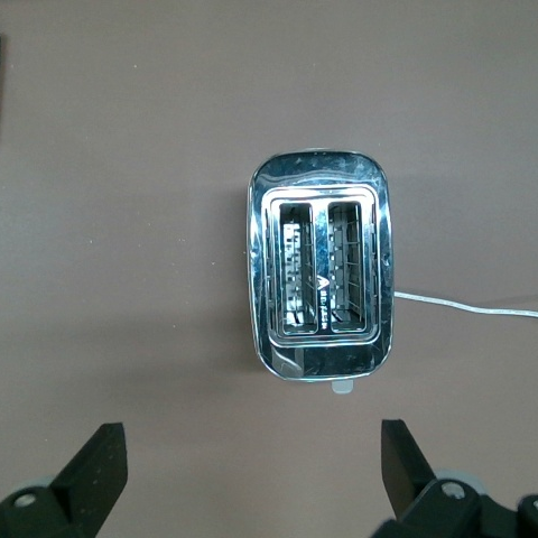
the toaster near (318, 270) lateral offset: 5.3 cm right
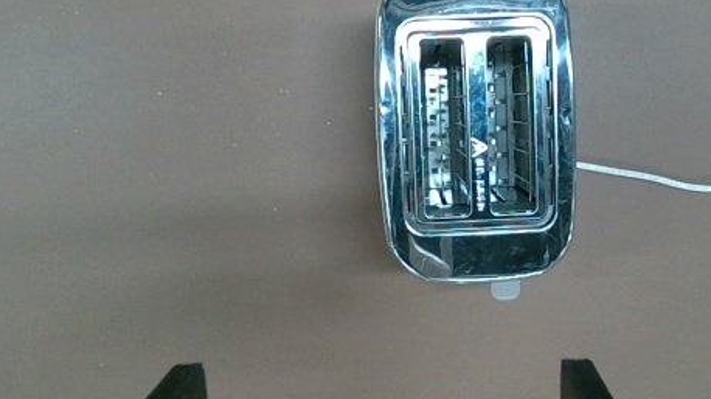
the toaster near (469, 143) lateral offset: 4.9 cm right
